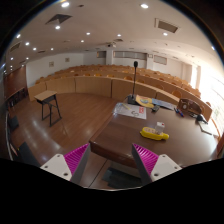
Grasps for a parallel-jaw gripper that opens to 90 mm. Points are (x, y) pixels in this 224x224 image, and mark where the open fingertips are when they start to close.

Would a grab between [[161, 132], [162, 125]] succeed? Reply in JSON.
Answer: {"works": true}

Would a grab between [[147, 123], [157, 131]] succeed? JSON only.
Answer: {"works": false, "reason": "slips"}

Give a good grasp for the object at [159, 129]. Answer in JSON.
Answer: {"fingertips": [[152, 127], [165, 130]]}

